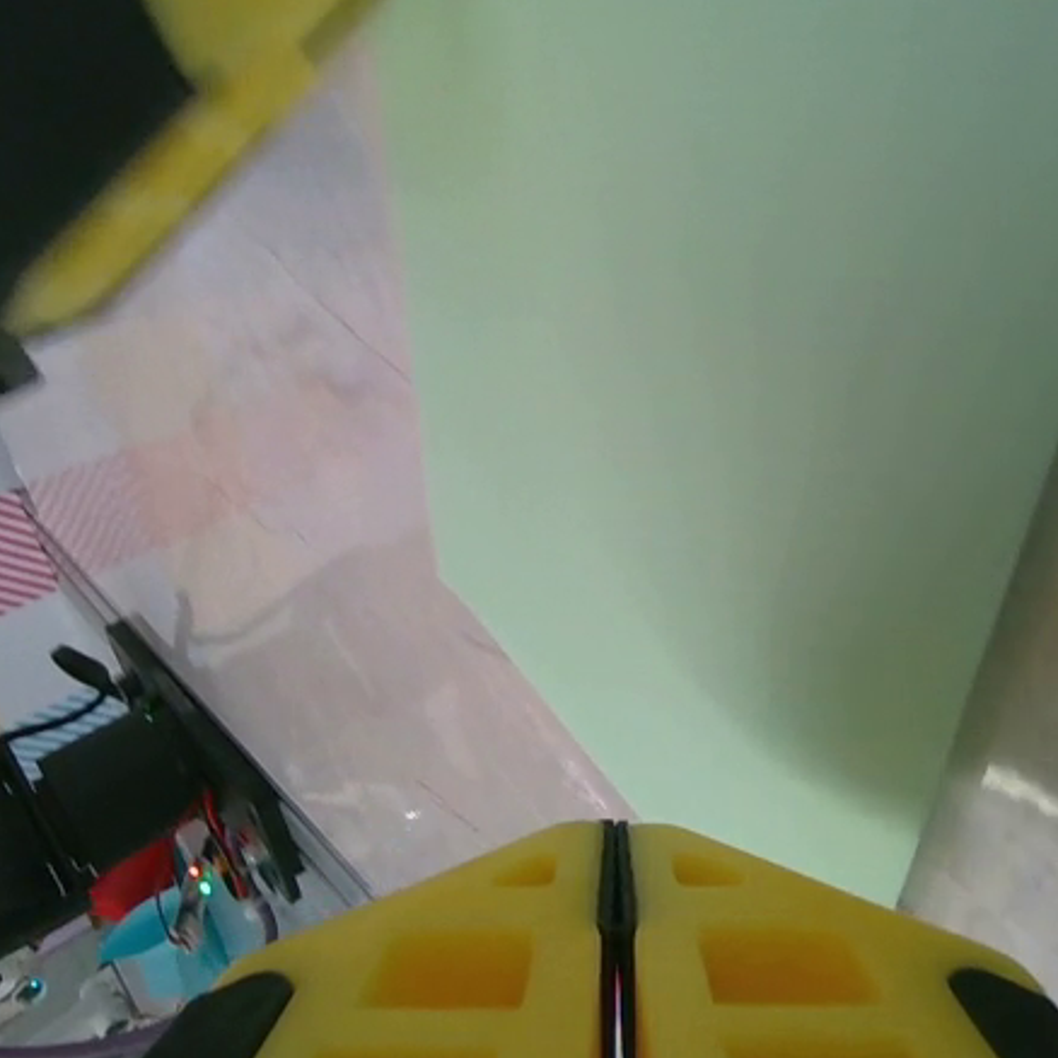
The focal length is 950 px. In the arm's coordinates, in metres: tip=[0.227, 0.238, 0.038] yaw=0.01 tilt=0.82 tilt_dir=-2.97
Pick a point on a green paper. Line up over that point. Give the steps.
Green paper: pixel (766, 206)
Spot straight below the gripper: (807, 715)
Error right in the picture ≈ -0.010 m
Error up in the picture ≈ 0.056 m
Picture right, in the arm's axes = (cos(yaw), sin(yaw)) = (cos(0.01), sin(0.01)) = (1.000, 0.010)
Picture up, in the arm's axes = (-sin(yaw), cos(yaw)) = (-0.010, 1.000)
Move = error right × picture right + error up × picture up = -0.010 × (1.000, 0.010) + 0.056 × (-0.010, 1.000) = (-0.011, 0.056) m
Goal = tip + move = (0.227, 0.238) + (-0.011, 0.056) = (0.216, 0.294) m
Length of the move = √((-0.011)² + 0.056²) = 0.057 m
Lined up before moving (within 0.02 m)? 0.057 ≥ 0.02, so no
